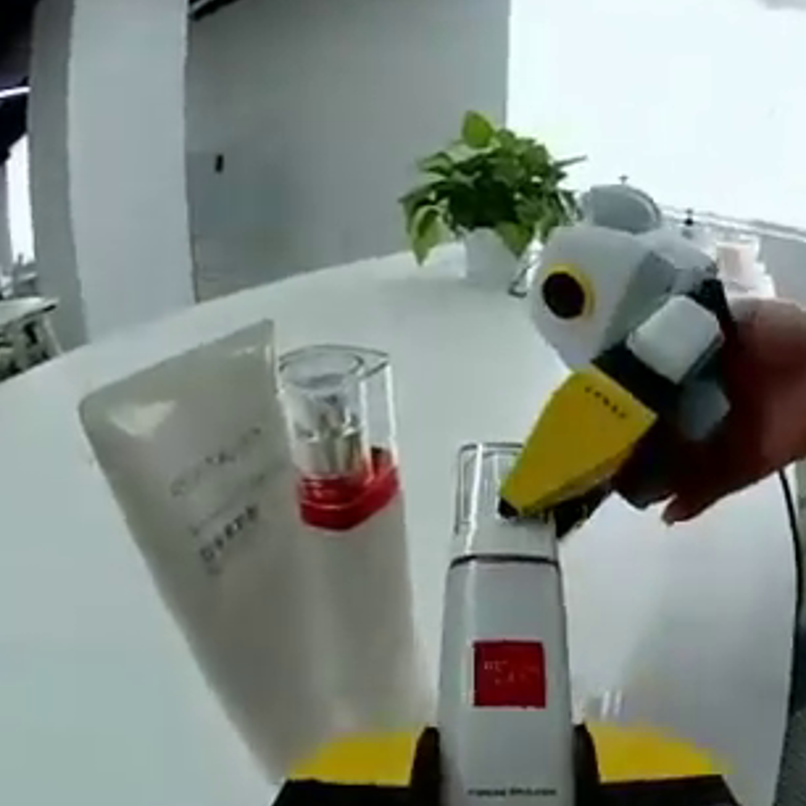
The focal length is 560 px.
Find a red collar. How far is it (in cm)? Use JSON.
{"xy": [338, 517], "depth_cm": 17.0}
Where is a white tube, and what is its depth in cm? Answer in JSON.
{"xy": [214, 530], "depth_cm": 12.2}
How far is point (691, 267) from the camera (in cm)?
20.9
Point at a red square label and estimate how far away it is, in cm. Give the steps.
Location: (509, 675)
Opposite edges: (475, 674), (543, 674)
Size in the image = 543 - 475 = 68 px
Physical size: about 1.4 cm
Depth = focal length * physical size / size in the image = 560 * 1.4 / 68 = 11.5 cm
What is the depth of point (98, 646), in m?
0.260
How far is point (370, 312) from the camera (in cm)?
94.2
